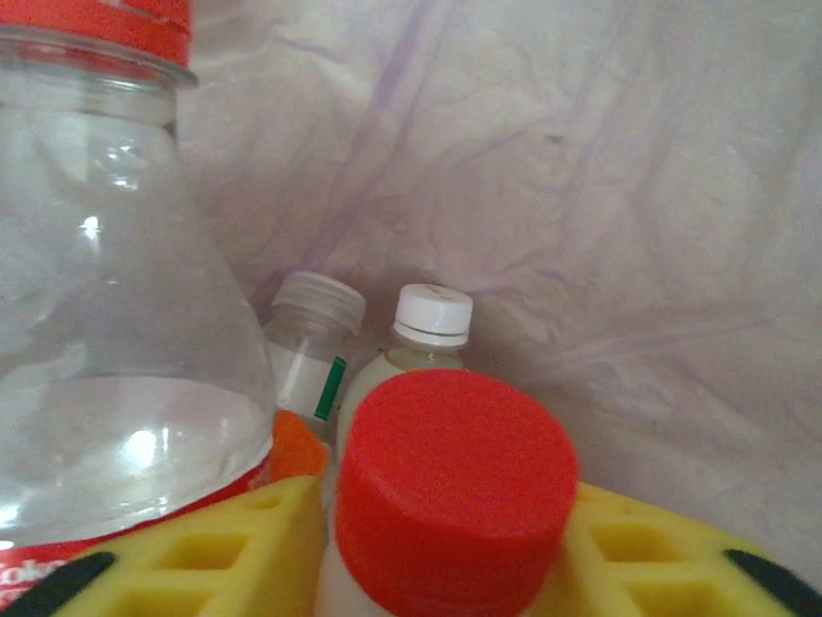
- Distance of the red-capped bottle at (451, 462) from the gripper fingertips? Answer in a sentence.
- The distance separating the red-capped bottle at (451, 462) from the fingertips is 2.9 centimetres.
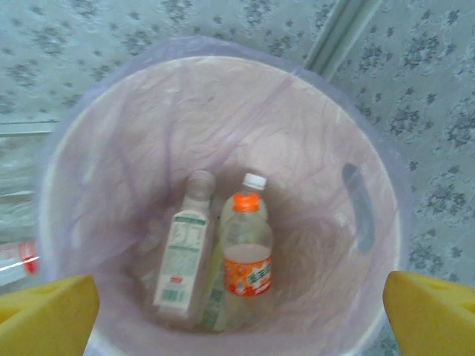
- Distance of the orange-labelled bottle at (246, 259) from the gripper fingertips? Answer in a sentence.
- The distance separating the orange-labelled bottle at (246, 259) from the fingertips is 23.8 centimetres.
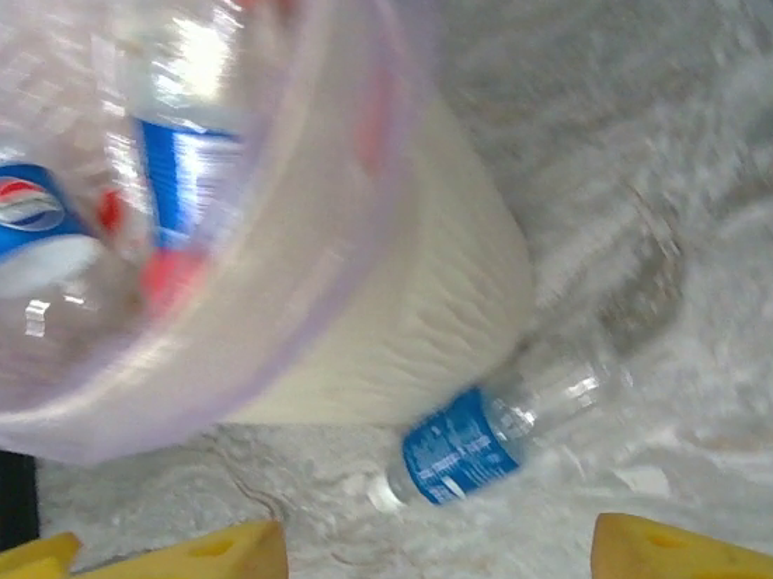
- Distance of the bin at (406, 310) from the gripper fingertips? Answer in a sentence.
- The distance separating the bin at (406, 310) from the fingertips is 17.3 centimetres.
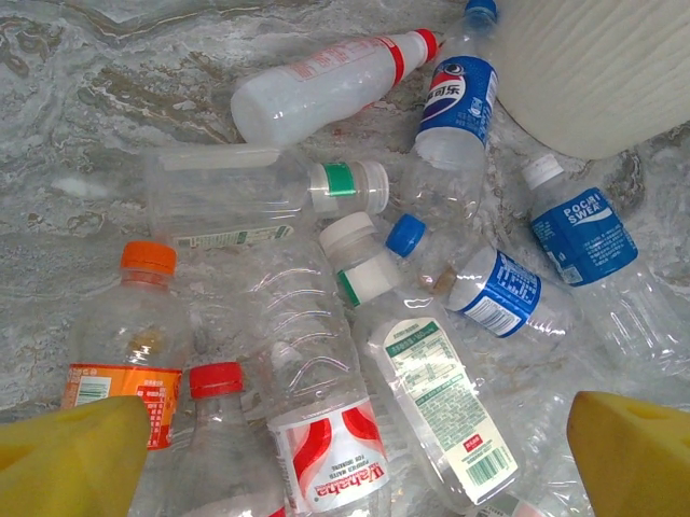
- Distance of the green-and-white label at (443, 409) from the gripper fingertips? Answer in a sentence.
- The distance separating the green-and-white label at (443, 409) from the fingertips is 19.4 centimetres.
